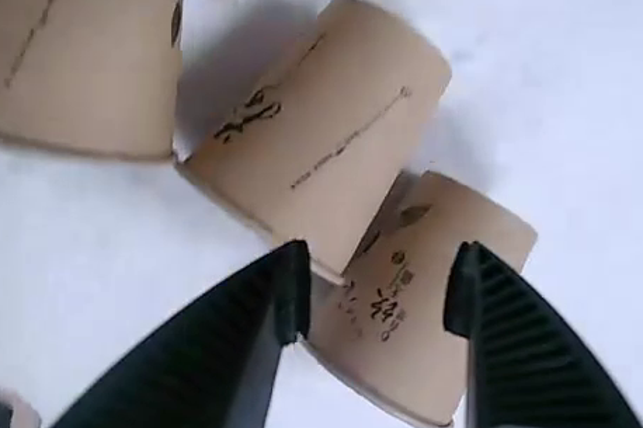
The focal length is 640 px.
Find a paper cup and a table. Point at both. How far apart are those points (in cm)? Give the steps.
Paper cup: pixel (431, 298), depth ≈ 23.1 cm
Table: pixel (621, 17), depth ≈ 29.5 cm
Difference in the image plane ≈ 15.2 cm
Depth difference = 29.5 - 23.1 = 6.4 cm
Distance = √(difference in the image plane² + depth difference²) = √(15.2² + 6.4²) = 16.5 cm
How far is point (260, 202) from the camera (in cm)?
20.0
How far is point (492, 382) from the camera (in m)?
0.093
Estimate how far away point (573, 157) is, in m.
0.307
